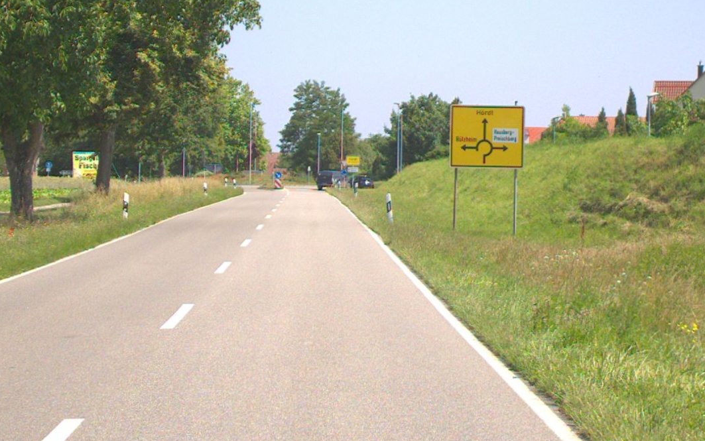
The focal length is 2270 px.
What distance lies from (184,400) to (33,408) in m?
1.02

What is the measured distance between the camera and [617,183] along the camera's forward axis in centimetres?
5984

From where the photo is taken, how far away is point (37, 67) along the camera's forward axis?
55214mm

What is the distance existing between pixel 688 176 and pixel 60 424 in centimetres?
4478

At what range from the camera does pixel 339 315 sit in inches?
946

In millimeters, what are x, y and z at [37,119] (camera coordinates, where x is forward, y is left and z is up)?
(58665, 8135, 2591)

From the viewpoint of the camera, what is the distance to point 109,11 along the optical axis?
5403 cm

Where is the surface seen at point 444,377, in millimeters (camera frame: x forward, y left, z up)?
(16970, -681, -1167)

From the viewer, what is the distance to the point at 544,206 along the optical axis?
63.7 meters

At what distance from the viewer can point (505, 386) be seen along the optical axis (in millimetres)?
16420

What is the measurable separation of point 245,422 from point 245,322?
8824 mm

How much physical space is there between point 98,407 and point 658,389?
138 inches

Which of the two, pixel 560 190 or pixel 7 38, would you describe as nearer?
pixel 7 38

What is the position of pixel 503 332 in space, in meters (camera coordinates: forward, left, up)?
(21.14, -1.40, -1.04)

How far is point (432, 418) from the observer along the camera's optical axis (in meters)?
14.2

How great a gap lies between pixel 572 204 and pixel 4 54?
1602 centimetres

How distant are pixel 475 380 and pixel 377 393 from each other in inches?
53.1

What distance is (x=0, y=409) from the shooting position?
14268 millimetres

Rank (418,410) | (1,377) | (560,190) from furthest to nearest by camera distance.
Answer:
(560,190) > (1,377) > (418,410)

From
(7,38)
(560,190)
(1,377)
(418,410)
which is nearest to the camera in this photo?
(418,410)

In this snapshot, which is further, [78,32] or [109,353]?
[78,32]

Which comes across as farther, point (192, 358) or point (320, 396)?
point (192, 358)

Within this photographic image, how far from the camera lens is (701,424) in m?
12.4
